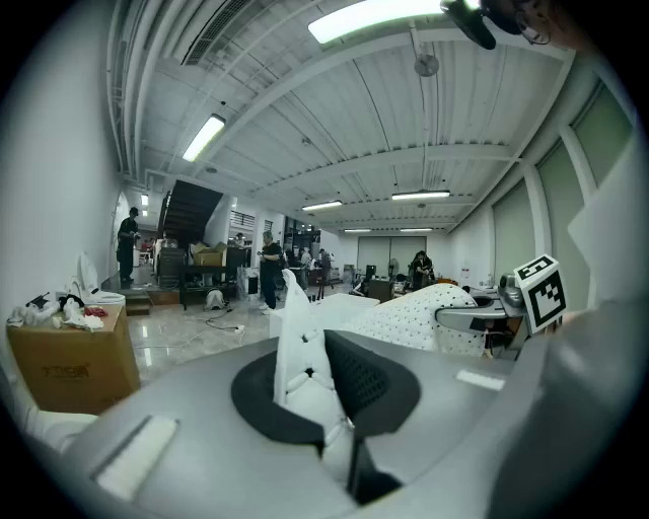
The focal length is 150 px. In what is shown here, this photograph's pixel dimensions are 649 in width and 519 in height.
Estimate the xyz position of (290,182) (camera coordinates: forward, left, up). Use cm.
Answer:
(322.2, 62.3, 165.9)

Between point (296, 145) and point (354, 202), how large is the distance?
2667 mm

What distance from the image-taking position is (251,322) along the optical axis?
93.72 inches

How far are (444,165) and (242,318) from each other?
4566mm

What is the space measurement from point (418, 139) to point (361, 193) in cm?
208.3

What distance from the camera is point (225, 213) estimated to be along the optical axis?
3.70 metres

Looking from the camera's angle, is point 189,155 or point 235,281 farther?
point 235,281

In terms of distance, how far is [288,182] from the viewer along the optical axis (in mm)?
3250

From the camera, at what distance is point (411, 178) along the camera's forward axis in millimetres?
2717

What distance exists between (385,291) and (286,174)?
344.9cm

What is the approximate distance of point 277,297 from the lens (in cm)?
407.2

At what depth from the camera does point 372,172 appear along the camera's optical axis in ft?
9.04

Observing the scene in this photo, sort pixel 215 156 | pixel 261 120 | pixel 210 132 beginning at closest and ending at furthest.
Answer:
1. pixel 210 132
2. pixel 261 120
3. pixel 215 156

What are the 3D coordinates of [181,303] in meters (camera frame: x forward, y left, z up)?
(2.552, 2.946, -1.018)

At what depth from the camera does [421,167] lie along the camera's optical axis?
7.459 ft

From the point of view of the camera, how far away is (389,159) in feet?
6.82

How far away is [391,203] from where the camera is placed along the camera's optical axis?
395.2cm

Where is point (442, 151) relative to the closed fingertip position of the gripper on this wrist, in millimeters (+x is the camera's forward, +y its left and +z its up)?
(1516, -1839, 1616)

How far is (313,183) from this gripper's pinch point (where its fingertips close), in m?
3.79

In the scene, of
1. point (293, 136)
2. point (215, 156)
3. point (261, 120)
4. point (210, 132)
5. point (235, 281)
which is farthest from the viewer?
point (235, 281)

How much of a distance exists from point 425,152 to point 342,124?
1222 millimetres

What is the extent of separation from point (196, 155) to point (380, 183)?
11.682ft

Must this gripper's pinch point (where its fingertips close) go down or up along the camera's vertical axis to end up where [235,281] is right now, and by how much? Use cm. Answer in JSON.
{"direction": "down", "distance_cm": 62.9}

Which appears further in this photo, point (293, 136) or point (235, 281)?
point (235, 281)

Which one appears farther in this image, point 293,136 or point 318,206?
point 318,206

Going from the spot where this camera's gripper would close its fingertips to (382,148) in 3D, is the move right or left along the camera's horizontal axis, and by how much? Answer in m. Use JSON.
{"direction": "right", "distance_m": 1.015}

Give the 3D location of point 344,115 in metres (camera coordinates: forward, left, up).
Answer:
(1.492, -0.326, 1.772)
